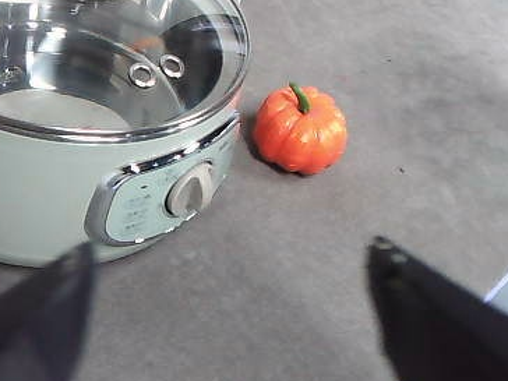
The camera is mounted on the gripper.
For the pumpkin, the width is 8 cm.
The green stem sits 54 cm from the camera.
